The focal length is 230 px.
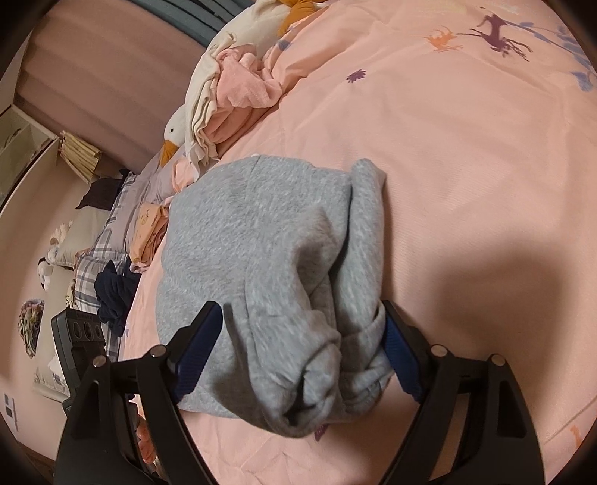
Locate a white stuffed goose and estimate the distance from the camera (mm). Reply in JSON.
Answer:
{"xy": [175, 130], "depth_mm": 699}

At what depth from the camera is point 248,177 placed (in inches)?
6.84

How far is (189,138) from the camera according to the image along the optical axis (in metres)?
0.395

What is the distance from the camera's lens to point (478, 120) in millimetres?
98

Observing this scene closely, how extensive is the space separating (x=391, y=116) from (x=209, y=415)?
0.995 ft

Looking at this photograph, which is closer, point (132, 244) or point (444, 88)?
point (444, 88)

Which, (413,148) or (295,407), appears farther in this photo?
(413,148)

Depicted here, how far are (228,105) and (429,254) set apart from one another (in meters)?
0.377

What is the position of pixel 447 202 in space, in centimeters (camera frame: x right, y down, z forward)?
(7.8, -2.2, 10.1)

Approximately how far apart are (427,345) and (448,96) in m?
0.172

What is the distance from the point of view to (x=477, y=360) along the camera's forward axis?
0.209 feet

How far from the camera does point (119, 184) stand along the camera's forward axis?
3.593 feet

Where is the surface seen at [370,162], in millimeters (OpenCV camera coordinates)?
(43, -49, 127)

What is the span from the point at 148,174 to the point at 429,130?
1.259 m

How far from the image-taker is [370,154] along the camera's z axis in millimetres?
154

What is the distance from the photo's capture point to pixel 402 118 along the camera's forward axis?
144 mm

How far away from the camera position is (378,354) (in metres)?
0.093

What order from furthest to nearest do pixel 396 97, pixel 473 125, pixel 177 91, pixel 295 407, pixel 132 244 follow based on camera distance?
pixel 177 91
pixel 132 244
pixel 396 97
pixel 473 125
pixel 295 407
